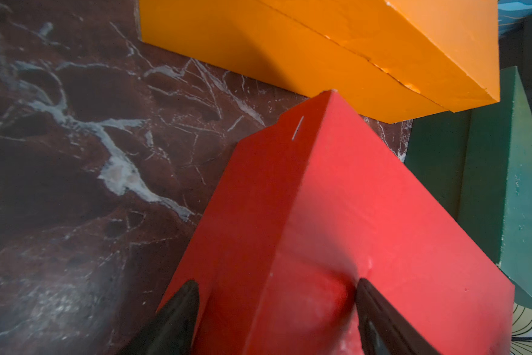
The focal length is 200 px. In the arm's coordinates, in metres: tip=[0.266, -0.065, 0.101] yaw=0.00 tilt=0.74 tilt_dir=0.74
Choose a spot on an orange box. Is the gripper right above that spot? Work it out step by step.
Orange box: pixel (404, 49)
Going straight down, the gripper lands at: (276, 287)
Offset right in the picture ≈ 0.103 m
Offset up in the picture ≈ 0.131 m
Picture right, in the arm's axes = (cos(yaw), sin(yaw)) = (cos(0.00), sin(0.00)) = (1.000, 0.000)
Picture up, in the arm's axes = (-sin(yaw), cos(yaw)) = (0.000, 1.000)
Move = offset right × picture right + offset up × picture up = 0.103 × (1.000, 0.000) + 0.131 × (0.000, 1.000) = (0.103, 0.131) m
New position = tip + move = (0.266, -0.065) + (0.103, 0.131) = (0.369, 0.066) m
Distance to move = √(0.103² + 0.131²) = 0.167 m
Lined up (within 0.02 m)? 0.167 ≥ 0.02, so no
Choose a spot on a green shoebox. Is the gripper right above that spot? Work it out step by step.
Green shoebox: pixel (474, 157)
Going straight down, the gripper lands at: (276, 287)
Offset right in the picture ≈ 0.305 m
Offset up in the picture ≈ 0.067 m
Picture right, in the arm's axes = (cos(yaw), sin(yaw)) = (cos(0.00), sin(0.00)) = (1.000, 0.000)
Picture up, in the arm's axes = (-sin(yaw), cos(yaw)) = (0.000, 1.000)
Move = offset right × picture right + offset up × picture up = 0.305 × (1.000, 0.000) + 0.067 × (0.000, 1.000) = (0.305, 0.067) m
New position = tip + move = (0.266, -0.065) + (0.305, 0.067) = (0.571, 0.002) m
Distance to move = √(0.305² + 0.067²) = 0.312 m
Lined up (within 0.02 m)? 0.312 ≥ 0.02, so no
